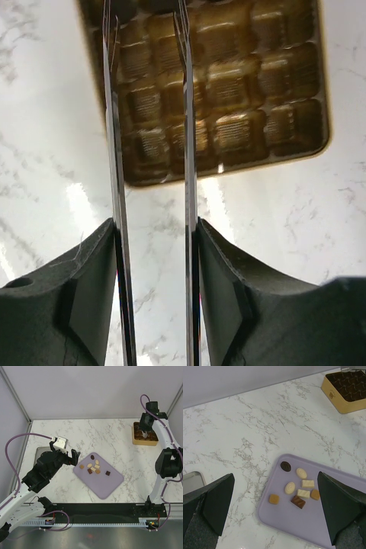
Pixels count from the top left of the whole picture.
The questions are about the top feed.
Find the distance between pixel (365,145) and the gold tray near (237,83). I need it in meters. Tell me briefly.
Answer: Best guess: 0.147 m.
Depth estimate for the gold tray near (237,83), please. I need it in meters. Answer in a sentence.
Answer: The depth is 0.272 m.
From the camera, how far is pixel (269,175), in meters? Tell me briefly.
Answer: Close to 0.313 m.
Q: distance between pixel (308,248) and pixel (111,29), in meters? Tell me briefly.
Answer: Roughly 0.289 m.
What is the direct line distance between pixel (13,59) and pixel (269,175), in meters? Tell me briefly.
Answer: ~0.281 m
